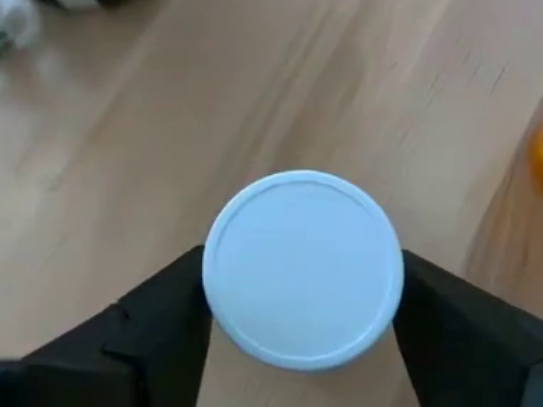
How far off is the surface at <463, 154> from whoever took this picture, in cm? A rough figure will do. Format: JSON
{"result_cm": 15}
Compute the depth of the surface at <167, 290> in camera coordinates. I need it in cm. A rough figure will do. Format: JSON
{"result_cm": 8}
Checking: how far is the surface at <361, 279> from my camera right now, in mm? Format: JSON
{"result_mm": 80}
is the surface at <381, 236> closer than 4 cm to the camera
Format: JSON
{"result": false}
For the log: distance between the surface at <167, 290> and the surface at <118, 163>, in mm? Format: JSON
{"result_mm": 93}
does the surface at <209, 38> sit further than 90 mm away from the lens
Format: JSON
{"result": true}
